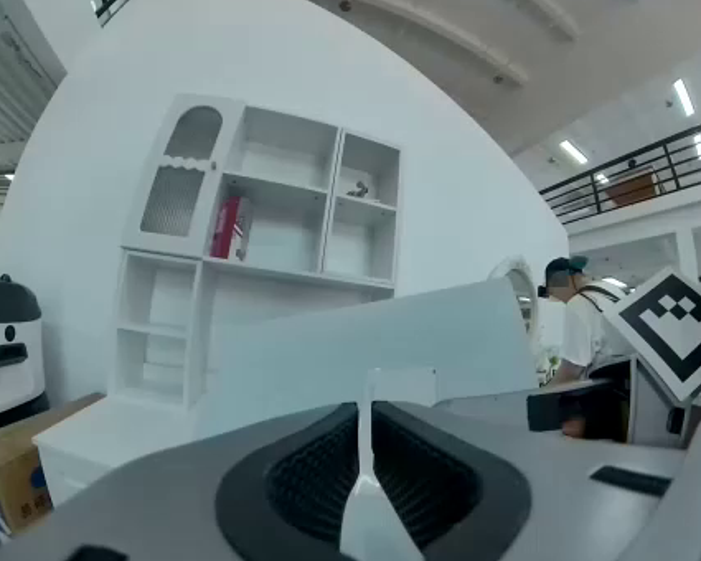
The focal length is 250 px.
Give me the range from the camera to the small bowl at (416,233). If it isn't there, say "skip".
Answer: skip
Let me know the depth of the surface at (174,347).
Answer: 89.1 cm
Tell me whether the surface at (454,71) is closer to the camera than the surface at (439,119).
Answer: No
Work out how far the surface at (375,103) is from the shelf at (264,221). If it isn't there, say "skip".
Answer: 100.8 cm
